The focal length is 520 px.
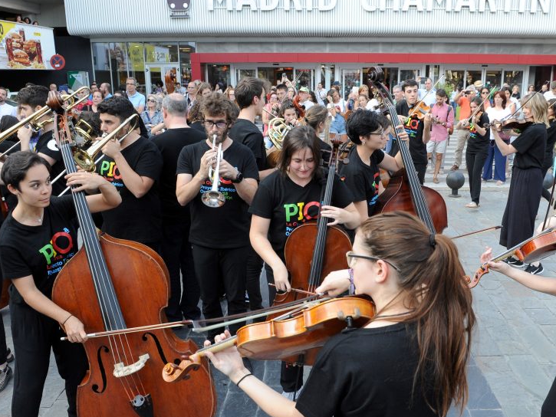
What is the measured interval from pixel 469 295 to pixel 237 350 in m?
0.86

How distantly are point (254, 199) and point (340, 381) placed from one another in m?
2.27

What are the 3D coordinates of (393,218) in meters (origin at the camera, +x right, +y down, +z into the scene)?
(0.39, 0.03, 1.70)

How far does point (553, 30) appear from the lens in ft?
71.5

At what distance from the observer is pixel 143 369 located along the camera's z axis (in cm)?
294

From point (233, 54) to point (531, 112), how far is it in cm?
1902

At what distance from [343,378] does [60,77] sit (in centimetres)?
2591

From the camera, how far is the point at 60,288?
9.72 feet

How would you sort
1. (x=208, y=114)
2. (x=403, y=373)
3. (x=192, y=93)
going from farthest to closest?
(x=192, y=93) → (x=208, y=114) → (x=403, y=373)

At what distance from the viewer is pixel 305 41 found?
23101 millimetres

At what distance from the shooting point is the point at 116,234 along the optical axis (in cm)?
441

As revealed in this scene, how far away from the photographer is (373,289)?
1670mm

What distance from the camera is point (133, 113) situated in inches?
172

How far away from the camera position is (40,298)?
297 centimetres

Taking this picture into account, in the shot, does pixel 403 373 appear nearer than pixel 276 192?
Yes

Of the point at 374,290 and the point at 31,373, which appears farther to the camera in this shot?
the point at 31,373

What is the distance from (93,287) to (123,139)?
5.48 ft

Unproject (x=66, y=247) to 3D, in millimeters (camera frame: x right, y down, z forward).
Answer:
(-1304, 242, 3290)

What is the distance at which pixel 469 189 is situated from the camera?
10.0 metres

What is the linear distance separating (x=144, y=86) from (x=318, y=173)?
2256 centimetres

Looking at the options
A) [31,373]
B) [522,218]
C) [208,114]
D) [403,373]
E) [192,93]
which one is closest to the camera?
[403,373]

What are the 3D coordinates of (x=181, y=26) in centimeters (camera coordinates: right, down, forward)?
(-412, -782, 2284)

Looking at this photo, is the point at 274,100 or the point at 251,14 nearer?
the point at 274,100
